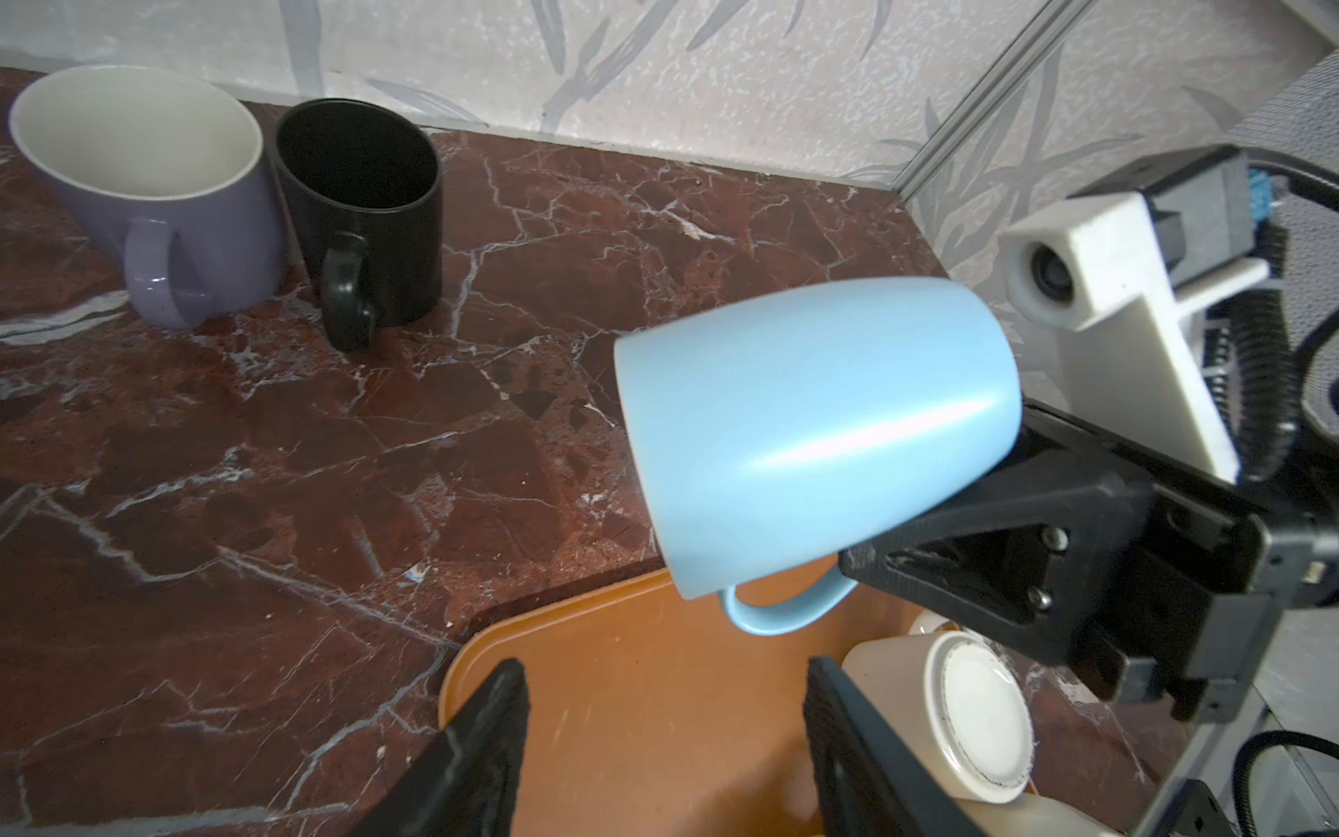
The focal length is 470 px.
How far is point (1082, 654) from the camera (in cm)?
15.3
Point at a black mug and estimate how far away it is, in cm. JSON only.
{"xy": [356, 158], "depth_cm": 29.1}
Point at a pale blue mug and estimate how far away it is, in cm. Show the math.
Pixel: (820, 408)
Edge pixels: (645, 500), (1020, 394)
Apparent span = √((1020 − 645)² + (500 − 394)²) = 390 px
True span ≈ 10.5 cm
Distance = focal length × true span ÷ apparent span = 470 × 10.5 ÷ 390 = 12.7 cm
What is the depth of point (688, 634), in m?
0.309
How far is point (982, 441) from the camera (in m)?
0.129
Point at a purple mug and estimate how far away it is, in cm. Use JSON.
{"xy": [146, 146], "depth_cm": 25.7}
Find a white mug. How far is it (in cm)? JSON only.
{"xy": [941, 687], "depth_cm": 27.0}
